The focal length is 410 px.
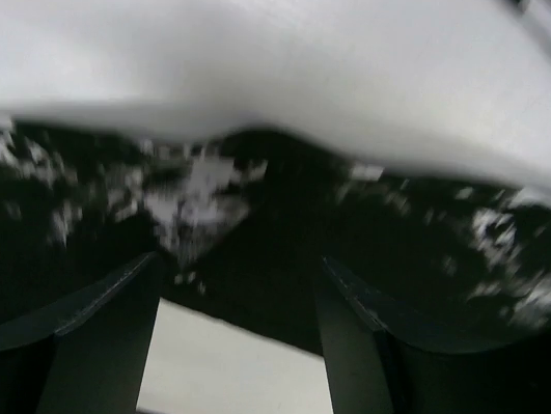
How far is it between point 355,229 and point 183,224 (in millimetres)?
107

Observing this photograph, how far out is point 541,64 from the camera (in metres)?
0.232

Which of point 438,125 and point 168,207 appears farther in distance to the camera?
point 438,125

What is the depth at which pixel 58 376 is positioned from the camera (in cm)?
7.0

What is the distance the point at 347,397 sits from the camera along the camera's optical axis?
100 mm

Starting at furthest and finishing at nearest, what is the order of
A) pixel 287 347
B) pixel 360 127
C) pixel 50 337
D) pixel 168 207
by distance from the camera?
pixel 287 347 → pixel 360 127 → pixel 168 207 → pixel 50 337

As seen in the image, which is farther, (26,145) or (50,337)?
(26,145)

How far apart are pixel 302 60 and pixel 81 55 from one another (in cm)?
10.9

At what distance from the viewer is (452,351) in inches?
2.41

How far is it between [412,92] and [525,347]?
206 mm

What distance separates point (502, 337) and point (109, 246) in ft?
0.968

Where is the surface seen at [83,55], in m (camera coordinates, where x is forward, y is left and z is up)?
(0.192, 0.093, 0.074)

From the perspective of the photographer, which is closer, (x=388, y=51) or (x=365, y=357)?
(x=365, y=357)

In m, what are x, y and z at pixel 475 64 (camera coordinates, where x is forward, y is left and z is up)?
(0.226, -0.108, 0.077)

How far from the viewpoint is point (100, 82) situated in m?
0.198

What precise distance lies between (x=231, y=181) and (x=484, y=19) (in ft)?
0.511

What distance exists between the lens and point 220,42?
20.0cm

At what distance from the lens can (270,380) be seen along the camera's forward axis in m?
0.303

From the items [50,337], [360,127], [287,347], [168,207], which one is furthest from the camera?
[287,347]

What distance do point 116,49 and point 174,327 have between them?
0.575ft

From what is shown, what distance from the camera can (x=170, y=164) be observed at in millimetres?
198

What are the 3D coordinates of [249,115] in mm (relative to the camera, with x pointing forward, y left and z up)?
(217, 14, 49)

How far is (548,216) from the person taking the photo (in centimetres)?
25.7
